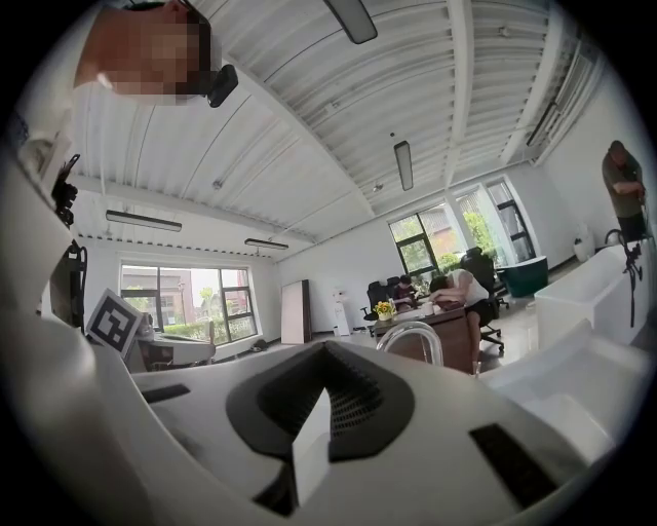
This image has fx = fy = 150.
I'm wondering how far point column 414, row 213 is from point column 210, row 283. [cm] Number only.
520.1
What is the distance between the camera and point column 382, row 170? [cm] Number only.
218.6
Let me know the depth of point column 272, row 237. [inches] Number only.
125.4
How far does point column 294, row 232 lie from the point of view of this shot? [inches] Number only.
134.0
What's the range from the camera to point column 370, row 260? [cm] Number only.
349.5
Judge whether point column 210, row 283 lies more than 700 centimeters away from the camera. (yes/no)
No
